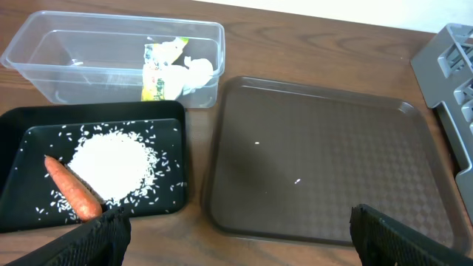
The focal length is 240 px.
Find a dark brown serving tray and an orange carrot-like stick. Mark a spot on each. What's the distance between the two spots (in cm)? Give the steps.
Dark brown serving tray: at (342, 140), depth ≈ 44.0 cm
Orange carrot-like stick: at (84, 203), depth ≈ 31.2 cm
Offset across the image ≈ 40.1 cm
Depth offset = 44.0 − 31.2 = 12.8 cm
Straight-line distance = √(offset across the image² + depth offset²) = √(40.1² + 12.8²) = 42.1 cm
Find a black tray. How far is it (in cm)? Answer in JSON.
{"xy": [32, 125], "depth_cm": 38.5}
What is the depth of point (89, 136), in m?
0.39
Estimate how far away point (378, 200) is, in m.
0.39
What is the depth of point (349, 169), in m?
0.41
